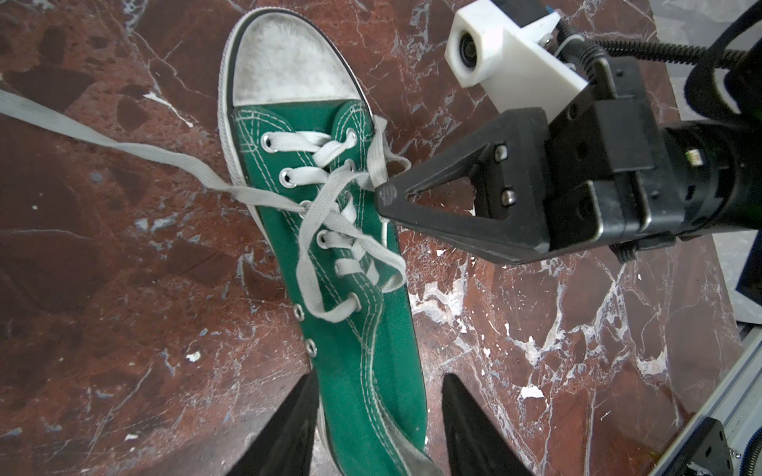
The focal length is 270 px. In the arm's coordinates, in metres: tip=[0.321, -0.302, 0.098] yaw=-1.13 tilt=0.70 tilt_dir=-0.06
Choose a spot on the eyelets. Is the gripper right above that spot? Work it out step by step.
Eyelets: at (285, 178)
Going straight down, the gripper lands at: (347, 360)
Error right in the picture ≈ -0.032 m
Error up in the picture ≈ 0.085 m
Picture right, in the arm's axes = (cos(yaw), sin(yaw)) = (cos(-1.13), sin(-1.13)) = (0.427, -0.904)
Picture up, in the arm's axes = (-sin(yaw), cos(yaw)) = (0.904, 0.427)
Move = error right * picture right + error up * picture up = -0.032 * (0.427, -0.904) + 0.085 * (0.904, 0.427) = (0.063, 0.065) m
Target = tip + move = (0.321, -0.302) + (0.063, 0.065) = (0.384, -0.237) m
Distance to move = sqrt(0.063^2 + 0.065^2) = 0.091 m
Lined up (within 0.02 m)? 0.091 >= 0.02, so no
